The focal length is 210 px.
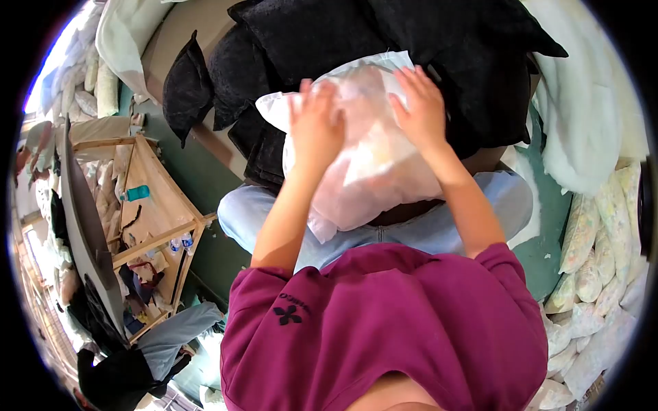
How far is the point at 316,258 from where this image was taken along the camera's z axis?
50.1 centimetres

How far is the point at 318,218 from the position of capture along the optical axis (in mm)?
486

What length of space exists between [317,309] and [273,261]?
11.1 cm

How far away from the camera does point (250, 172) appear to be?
1.810 feet

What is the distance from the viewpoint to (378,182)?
1.333ft

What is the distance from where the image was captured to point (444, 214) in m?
0.462

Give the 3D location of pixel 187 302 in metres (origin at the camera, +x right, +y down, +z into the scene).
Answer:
(-1.281, 0.812, 1.385)

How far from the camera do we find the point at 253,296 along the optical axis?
0.916 ft

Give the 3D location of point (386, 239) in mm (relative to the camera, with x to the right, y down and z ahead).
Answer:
(133, 74, 512)

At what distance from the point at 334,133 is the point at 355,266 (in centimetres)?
26.7

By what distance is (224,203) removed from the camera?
503 mm

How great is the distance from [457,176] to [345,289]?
272mm

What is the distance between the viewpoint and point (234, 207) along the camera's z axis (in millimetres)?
486

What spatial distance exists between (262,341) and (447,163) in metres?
0.379

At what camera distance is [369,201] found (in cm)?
44.5

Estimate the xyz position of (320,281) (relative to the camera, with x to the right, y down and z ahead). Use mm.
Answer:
(-25, 137, 385)

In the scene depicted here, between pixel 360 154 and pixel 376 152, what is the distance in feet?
0.101
